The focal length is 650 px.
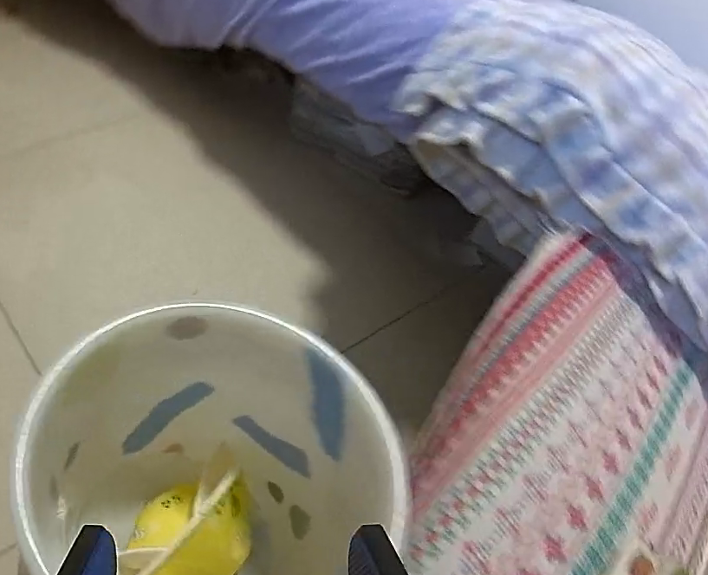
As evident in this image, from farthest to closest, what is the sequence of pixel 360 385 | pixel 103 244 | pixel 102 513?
pixel 103 244, pixel 102 513, pixel 360 385

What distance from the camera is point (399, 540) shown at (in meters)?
0.240

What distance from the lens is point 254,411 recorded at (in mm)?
343

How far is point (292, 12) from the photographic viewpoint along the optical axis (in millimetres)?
628

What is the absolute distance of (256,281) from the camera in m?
0.761

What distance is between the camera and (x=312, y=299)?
0.777 meters

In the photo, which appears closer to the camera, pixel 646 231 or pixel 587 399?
pixel 587 399

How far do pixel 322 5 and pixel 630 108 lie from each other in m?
0.363

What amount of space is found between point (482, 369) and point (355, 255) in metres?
0.538

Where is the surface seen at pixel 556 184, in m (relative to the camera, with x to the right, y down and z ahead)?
(0.195, -0.104, 0.491)

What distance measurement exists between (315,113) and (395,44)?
0.414 metres

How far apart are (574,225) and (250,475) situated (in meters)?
0.368

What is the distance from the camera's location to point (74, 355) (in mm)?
233

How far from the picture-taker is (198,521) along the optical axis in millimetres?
324

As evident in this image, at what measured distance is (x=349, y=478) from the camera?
11.77 inches

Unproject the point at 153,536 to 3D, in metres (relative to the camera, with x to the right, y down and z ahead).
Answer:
(-0.135, 0.170, 0.329)

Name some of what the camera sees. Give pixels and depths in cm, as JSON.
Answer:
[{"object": "patterned blanket", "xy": [555, 511], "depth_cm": 27.6}, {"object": "white waste bin", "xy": [44, 424], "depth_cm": 21.5}, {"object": "tiled floor", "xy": [122, 208], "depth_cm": 76.6}, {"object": "yellow crumpled wrapper", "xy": [196, 541], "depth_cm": 32.0}]

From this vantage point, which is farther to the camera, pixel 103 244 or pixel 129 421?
pixel 103 244
